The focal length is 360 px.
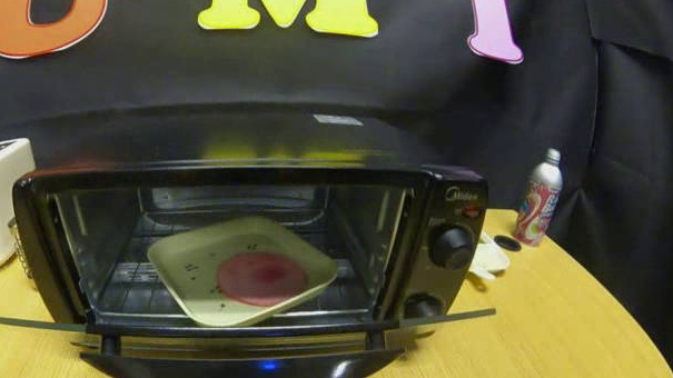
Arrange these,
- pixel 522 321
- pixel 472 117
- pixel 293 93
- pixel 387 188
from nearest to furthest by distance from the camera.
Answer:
pixel 387 188, pixel 522 321, pixel 293 93, pixel 472 117

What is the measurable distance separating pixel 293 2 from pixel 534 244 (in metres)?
0.600

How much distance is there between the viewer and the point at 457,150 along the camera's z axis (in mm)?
722

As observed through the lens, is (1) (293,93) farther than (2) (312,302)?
Yes

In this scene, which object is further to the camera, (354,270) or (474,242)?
(354,270)

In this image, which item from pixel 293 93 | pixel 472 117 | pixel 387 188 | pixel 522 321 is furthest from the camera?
pixel 472 117

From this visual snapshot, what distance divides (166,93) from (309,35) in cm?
27.1

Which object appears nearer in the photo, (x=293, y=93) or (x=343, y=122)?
(x=343, y=122)

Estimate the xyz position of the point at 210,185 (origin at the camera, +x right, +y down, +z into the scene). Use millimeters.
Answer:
(-65, -4, 179)

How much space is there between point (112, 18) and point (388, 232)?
1.897 ft

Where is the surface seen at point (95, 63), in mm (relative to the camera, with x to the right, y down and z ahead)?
(-376, -263, 462)

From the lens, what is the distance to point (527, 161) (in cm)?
77.5

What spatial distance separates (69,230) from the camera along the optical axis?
18.7 centimetres

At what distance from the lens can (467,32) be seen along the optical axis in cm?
64.9

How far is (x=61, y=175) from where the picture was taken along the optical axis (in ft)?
0.515

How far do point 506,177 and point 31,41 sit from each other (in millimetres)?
1015

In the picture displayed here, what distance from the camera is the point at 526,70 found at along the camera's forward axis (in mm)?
690

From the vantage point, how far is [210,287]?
24.9cm

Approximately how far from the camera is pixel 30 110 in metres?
0.433

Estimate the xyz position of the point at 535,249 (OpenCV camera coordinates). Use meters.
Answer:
(0.324, 0.089, 0.499)

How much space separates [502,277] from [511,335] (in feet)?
0.369

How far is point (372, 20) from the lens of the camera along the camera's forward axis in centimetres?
60.2

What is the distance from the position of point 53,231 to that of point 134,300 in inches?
3.89
